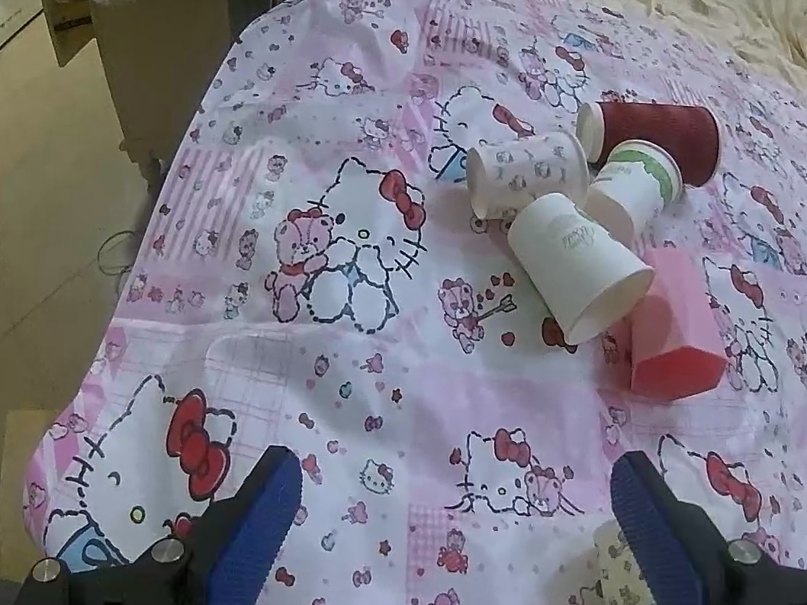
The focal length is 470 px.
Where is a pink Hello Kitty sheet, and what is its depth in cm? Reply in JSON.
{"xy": [318, 297], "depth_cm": 25.6}
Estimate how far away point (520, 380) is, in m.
0.284
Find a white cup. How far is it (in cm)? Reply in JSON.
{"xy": [589, 280], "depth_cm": 25.8}
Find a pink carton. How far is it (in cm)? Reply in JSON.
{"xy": [678, 342], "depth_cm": 25.9}
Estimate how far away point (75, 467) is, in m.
0.178
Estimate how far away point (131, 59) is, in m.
0.565
